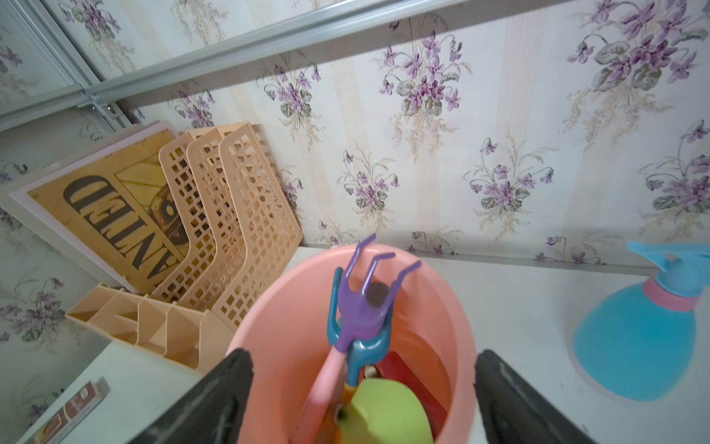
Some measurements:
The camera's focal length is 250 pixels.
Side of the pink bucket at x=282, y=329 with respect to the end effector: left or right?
For the pink bucket at x=282, y=329, it's left.
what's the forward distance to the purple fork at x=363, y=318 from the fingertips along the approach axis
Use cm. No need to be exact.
Around 12 centimeters forward.
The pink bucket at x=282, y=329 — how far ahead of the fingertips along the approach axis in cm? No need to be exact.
About 14 centimeters, forward only.
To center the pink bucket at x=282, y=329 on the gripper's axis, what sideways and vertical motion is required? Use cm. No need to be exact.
Move the gripper 9 centimeters left and 14 centimeters down.
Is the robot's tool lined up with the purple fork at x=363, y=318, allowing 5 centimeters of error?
no
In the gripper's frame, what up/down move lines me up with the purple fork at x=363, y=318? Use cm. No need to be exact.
The TCP, moving up or down in gripper coordinates to center on the purple fork at x=363, y=318, needs to go 11 centimeters down.
